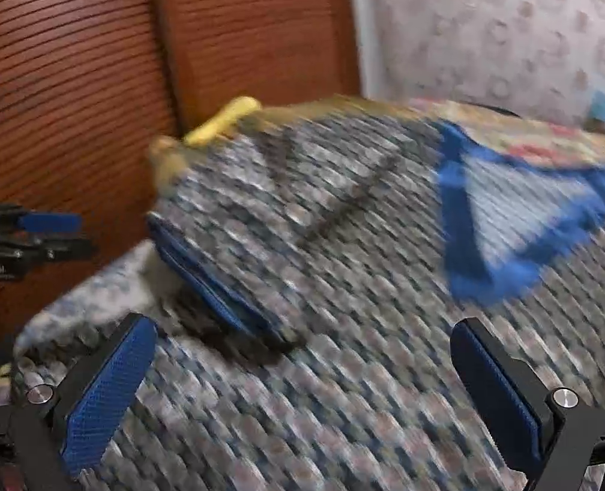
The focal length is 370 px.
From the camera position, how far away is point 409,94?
2.086 metres

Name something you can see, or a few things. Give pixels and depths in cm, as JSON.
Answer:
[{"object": "shirt", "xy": [373, 415], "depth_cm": 19.3}, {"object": "folded sleeve", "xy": [216, 259], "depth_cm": 27.1}]

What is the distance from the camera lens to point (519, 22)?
141.5 centimetres

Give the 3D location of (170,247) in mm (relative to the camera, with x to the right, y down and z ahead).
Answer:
(-106, 3, 286)

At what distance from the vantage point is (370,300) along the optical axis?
26.2 cm

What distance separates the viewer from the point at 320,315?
25.8cm

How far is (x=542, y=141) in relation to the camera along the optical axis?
1043 mm

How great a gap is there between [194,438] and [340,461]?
8.4 cm

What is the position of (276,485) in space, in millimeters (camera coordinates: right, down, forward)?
(-13, 127, 165)

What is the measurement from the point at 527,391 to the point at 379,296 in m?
0.193

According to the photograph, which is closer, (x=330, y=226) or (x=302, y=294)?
(x=302, y=294)

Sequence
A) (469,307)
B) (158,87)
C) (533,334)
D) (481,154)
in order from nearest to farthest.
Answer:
(533,334)
(469,307)
(481,154)
(158,87)

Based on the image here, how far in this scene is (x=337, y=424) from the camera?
0.192 m

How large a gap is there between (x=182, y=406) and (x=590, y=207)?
377 millimetres

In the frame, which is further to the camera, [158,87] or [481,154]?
[158,87]

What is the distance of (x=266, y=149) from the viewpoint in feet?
1.196

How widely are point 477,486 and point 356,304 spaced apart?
15.2cm

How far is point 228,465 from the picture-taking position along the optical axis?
0.575 ft
